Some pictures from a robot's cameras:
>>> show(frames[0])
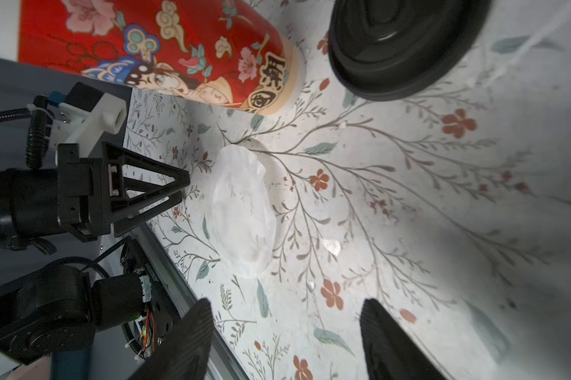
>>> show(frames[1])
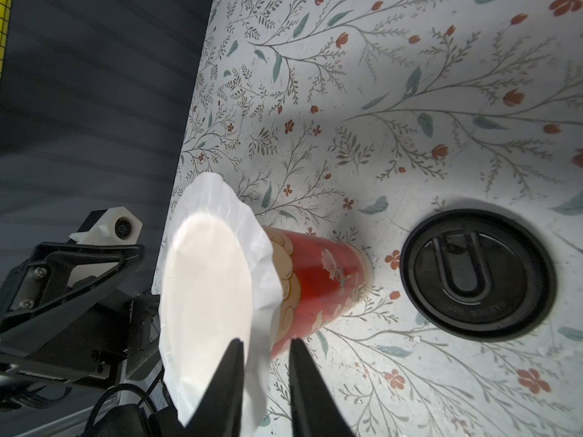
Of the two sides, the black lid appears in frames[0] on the right.
